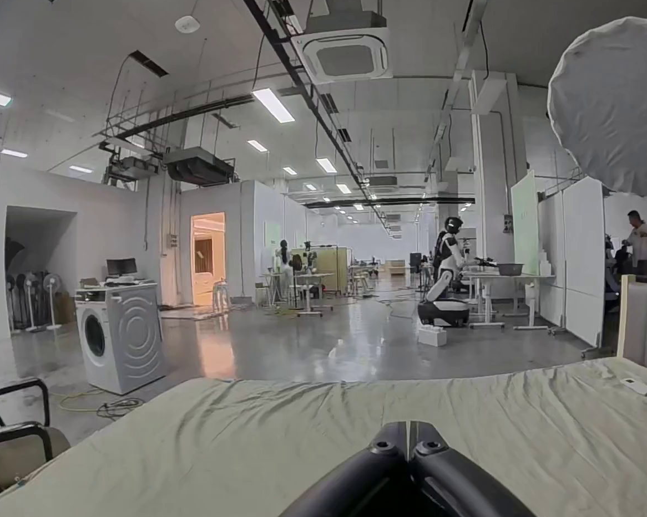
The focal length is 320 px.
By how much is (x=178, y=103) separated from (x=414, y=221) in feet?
21.532

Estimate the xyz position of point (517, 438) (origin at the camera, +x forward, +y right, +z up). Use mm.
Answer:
(599, 469, -460)

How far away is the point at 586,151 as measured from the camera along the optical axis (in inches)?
40.44

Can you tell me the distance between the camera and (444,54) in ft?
16.760

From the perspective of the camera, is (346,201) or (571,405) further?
(346,201)

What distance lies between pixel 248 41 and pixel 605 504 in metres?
6.838

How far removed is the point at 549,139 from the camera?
5.423 m

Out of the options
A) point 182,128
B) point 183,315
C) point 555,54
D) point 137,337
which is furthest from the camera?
point 182,128

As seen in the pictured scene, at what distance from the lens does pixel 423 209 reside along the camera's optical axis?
738.4cm

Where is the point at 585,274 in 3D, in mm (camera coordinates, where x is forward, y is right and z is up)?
(2409, 2605, -113)

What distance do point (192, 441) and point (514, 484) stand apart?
2.693 feet

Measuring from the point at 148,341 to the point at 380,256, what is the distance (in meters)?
6.012

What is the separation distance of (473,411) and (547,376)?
1.382 feet

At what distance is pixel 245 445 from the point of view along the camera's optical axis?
0.746m

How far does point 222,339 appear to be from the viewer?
427.8 centimetres

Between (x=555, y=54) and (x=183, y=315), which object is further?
(x=183, y=315)

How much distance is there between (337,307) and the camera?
6.357m

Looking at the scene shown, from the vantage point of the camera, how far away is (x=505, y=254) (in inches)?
208.55

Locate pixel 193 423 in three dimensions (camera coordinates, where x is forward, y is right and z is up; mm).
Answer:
(877, -441, -496)

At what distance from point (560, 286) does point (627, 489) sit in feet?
11.880

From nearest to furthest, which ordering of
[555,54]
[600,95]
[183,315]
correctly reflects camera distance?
[600,95] → [555,54] → [183,315]

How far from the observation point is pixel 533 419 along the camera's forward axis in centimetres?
66.3

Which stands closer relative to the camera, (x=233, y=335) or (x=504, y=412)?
(x=504, y=412)
